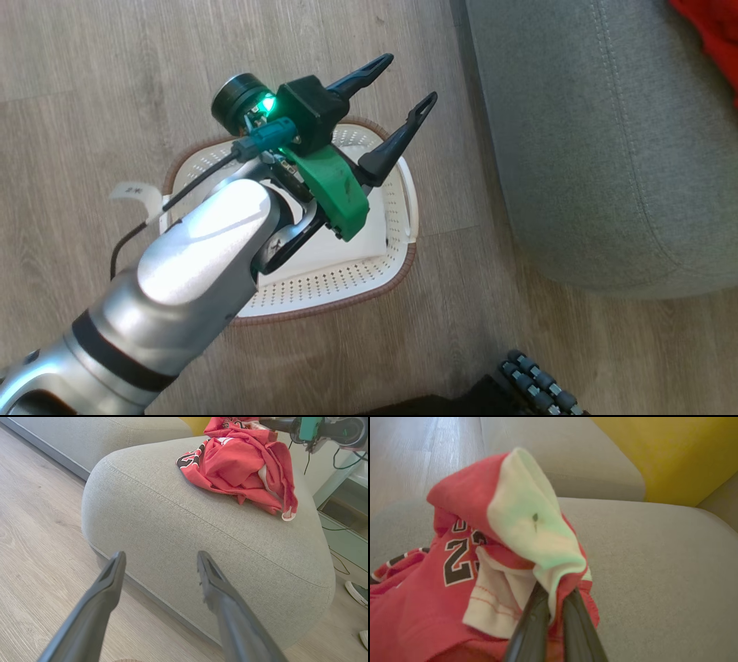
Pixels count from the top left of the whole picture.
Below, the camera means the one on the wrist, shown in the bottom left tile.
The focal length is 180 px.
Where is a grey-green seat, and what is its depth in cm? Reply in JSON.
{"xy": [189, 529], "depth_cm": 30.9}
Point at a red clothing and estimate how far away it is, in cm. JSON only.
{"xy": [240, 463], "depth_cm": 28.2}
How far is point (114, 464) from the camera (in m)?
0.369
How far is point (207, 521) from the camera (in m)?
0.306
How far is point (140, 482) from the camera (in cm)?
34.3
